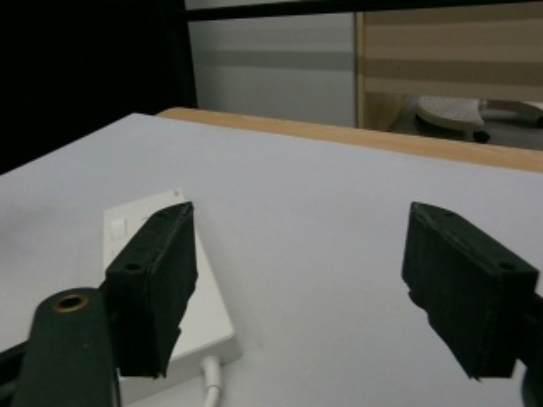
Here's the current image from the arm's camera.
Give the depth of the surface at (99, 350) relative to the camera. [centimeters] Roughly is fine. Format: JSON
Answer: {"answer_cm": 6}
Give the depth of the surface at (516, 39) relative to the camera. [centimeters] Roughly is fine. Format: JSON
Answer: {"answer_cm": 119}
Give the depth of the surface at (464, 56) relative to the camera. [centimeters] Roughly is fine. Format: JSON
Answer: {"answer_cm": 128}
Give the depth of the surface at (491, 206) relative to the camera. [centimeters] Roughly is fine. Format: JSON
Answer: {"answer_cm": 35}
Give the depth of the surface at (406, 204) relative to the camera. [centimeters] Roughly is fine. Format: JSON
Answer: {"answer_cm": 37}
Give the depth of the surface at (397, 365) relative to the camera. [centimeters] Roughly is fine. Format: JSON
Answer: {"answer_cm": 23}
